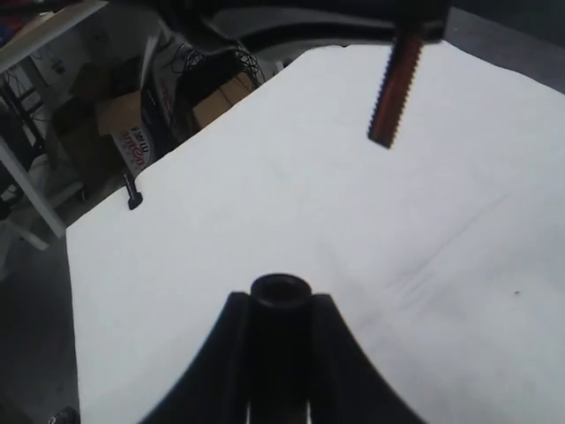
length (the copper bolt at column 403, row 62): 3 cm
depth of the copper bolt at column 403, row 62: 11 cm
